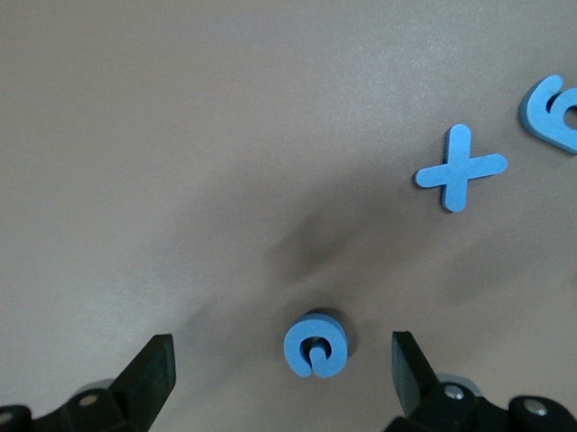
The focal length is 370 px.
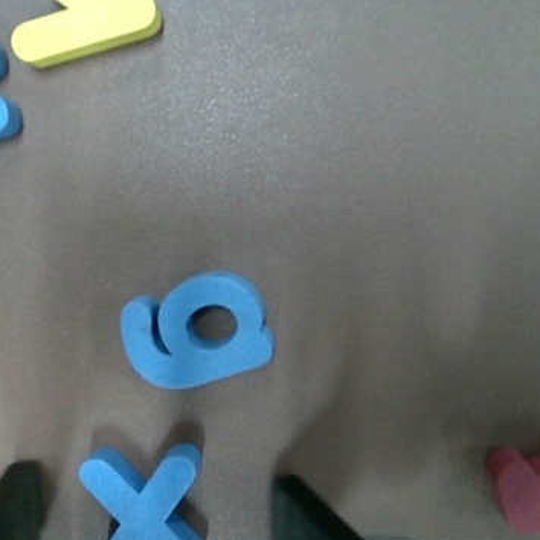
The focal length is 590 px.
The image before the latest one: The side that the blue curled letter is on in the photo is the right.
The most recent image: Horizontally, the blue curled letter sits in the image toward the left.
